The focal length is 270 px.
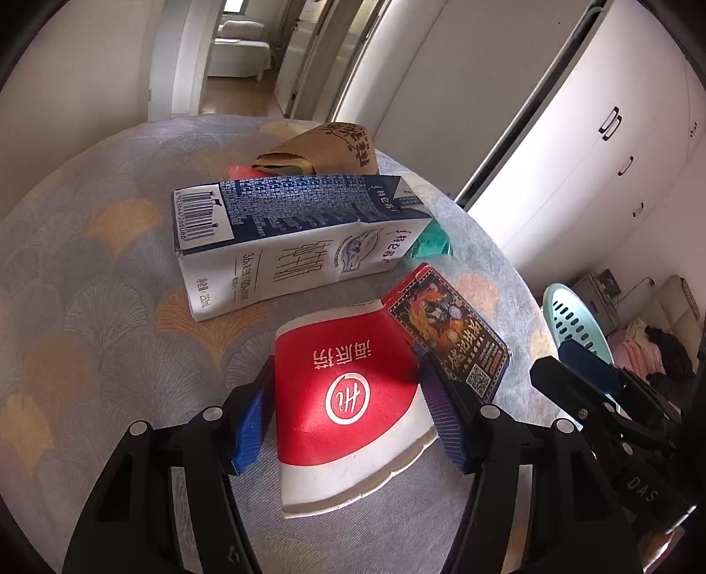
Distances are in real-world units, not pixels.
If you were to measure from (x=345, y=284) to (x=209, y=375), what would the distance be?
0.094m

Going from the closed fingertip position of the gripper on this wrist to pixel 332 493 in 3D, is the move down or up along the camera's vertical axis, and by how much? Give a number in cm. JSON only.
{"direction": "down", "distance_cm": 4.7}

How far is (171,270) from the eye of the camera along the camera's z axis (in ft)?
0.414

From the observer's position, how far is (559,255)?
116.0 cm

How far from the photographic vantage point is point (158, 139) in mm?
172

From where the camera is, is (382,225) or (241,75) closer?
(382,225)

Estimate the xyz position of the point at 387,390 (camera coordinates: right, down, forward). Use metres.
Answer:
(0.013, 0.039, 0.102)

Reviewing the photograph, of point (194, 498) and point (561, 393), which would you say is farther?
point (561, 393)

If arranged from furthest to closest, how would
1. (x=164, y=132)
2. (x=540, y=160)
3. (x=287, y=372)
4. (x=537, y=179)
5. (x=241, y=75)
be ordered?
1. (x=241, y=75)
2. (x=537, y=179)
3. (x=540, y=160)
4. (x=164, y=132)
5. (x=287, y=372)

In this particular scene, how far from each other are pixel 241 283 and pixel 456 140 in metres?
0.735

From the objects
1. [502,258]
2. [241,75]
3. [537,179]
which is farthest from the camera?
[241,75]

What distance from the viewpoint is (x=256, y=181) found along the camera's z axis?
0.353 ft

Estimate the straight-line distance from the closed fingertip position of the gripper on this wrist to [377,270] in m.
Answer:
0.068

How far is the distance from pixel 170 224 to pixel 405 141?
34.84 inches

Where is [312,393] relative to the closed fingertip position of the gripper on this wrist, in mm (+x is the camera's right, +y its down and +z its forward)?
(-14, 1, -41)

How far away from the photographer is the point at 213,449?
59mm

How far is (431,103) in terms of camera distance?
0.683 meters

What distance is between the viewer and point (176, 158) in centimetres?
16.9

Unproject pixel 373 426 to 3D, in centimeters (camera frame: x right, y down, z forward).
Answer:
(0.8, 5.4, 9.9)

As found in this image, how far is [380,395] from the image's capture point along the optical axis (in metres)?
0.100

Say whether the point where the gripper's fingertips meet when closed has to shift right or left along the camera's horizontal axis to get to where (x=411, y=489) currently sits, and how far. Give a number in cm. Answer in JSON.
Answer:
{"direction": "right", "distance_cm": 3.0}

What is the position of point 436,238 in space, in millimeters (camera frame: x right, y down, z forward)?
(61, -39, 189)

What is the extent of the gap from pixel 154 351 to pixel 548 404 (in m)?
0.278

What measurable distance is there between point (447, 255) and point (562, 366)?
0.458 feet

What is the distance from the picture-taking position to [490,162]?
54.2cm

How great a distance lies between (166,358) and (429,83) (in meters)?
0.975
